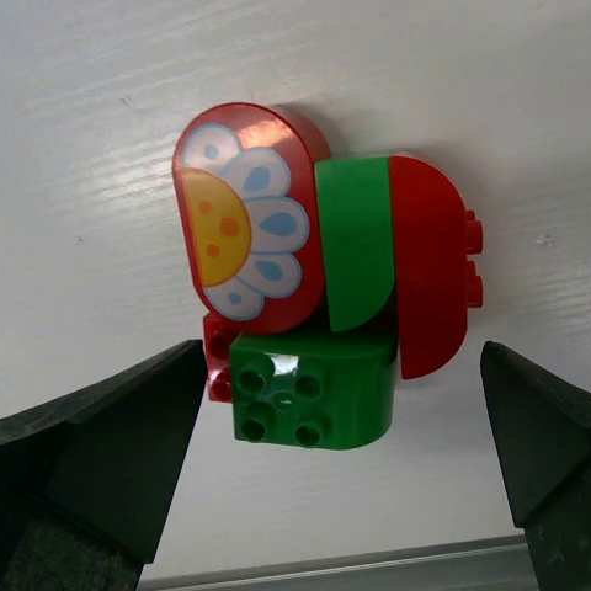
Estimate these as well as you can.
(1) my fingertips and the small green brick located at x=309, y=387: how far apart, in millimeters?
Solution: 18 millimetres
